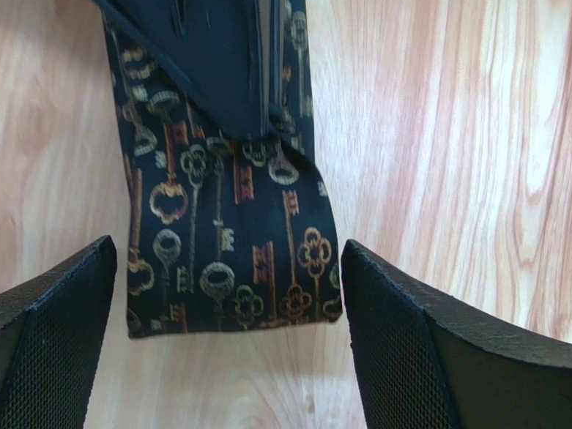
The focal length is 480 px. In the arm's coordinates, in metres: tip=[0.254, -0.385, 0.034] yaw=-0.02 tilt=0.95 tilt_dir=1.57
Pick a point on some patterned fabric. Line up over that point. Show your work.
Patterned fabric: at (231, 224)
Going straight down, the gripper lands at: (227, 254)
Error right in the picture ~ 0.002 m
Error up in the picture ~ 0.009 m
Picture right, in the arm's axes = (cos(yaw), sin(yaw)) = (cos(-0.02), sin(-0.02)) = (1.000, -0.020)
Picture up, in the arm's axes = (-sin(yaw), cos(yaw)) = (0.020, 1.000)
Move = error right * picture right + error up * picture up = 0.002 * (1.000, -0.020) + 0.009 * (0.020, 1.000) = (0.002, 0.009) m
Goal = tip + move = (0.254, -0.385) + (0.002, 0.009) = (0.256, -0.376) m
Distance to move = sqrt(0.002**2 + 0.009**2) = 0.009 m
Lined up before the move (within 0.02 m)? 0.009 < 0.02, so yes
